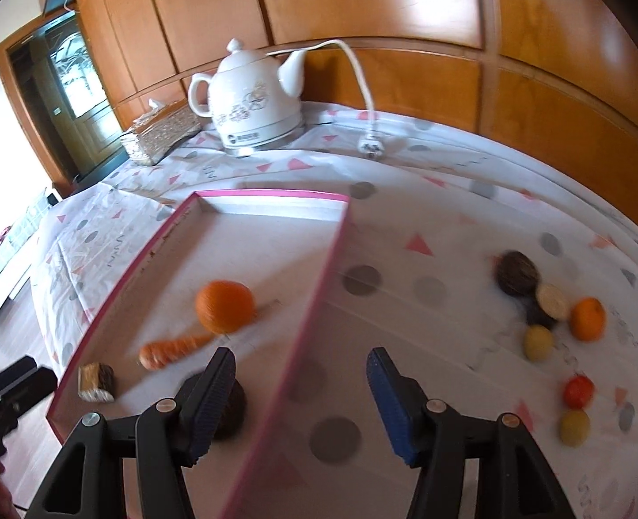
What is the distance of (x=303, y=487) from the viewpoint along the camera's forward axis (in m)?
0.12

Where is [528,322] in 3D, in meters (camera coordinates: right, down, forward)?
(0.172, 0.047, 0.169)

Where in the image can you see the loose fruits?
(544, 311)

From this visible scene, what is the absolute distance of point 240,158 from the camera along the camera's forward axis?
39.9 cm

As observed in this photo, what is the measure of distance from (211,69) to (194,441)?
2.451 ft

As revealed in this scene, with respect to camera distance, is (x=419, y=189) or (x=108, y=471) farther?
(x=419, y=189)

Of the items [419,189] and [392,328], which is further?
[419,189]

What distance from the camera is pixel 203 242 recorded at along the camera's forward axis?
0.27m

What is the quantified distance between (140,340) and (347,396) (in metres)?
0.18

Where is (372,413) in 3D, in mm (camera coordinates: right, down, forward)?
(34, 93, 145)

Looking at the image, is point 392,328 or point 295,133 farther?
point 295,133

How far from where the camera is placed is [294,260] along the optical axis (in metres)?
0.23

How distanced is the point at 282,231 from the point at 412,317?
142mm

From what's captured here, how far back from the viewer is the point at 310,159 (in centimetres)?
31.9

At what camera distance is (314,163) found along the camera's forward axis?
1.037ft

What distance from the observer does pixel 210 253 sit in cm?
25.2

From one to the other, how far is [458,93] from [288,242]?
331 millimetres

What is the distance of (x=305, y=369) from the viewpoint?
0.553ft

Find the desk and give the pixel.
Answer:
(439, 217)

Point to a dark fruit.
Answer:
[229, 406]
